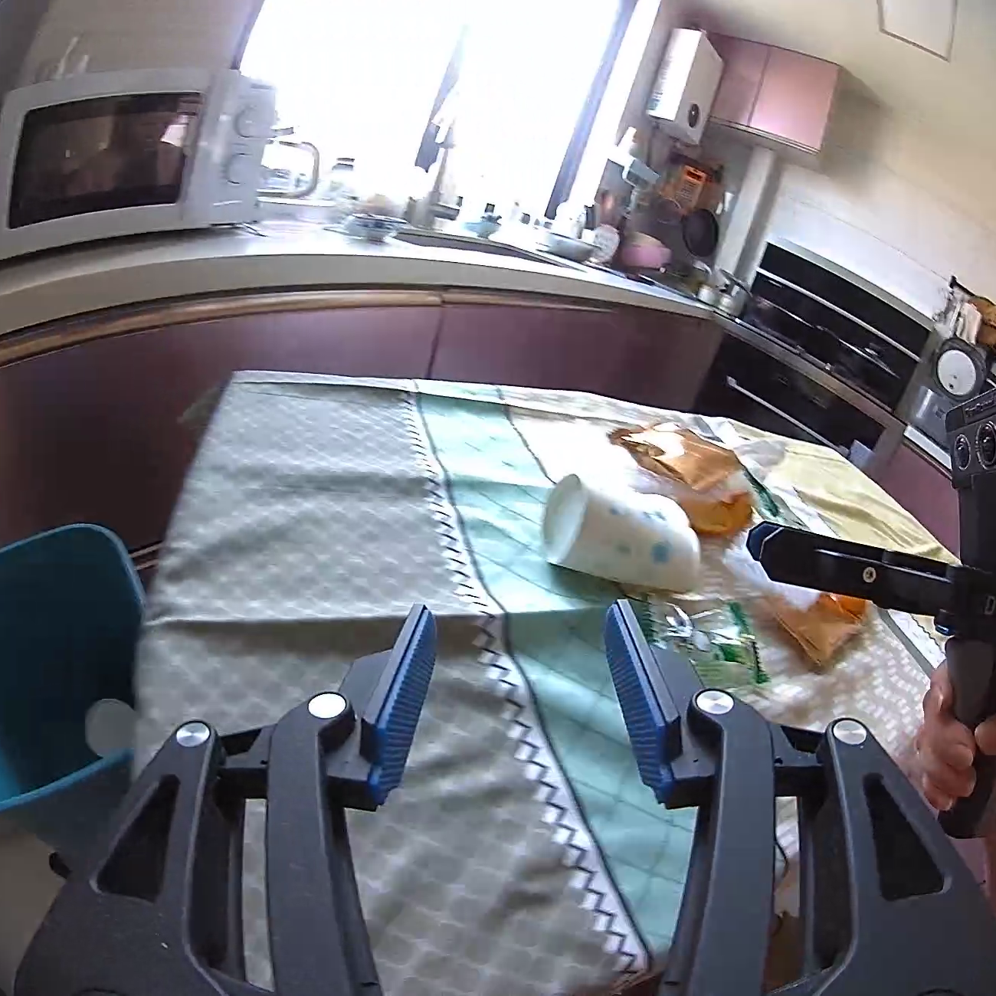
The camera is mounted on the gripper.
For the microwave at (188, 167) to be centred across the width of the image, it must move to the right.
Toward the paper cup at (605, 530), the microwave at (188, 167) must move in the image in this vertical direction: down.
The paper cup at (605, 530) lies, in relation to the microwave at (188, 167), on the right side of it in the image.
Pushing the microwave at (188, 167) to the paper cup at (605, 530) moves it, in depth from the camera, closer
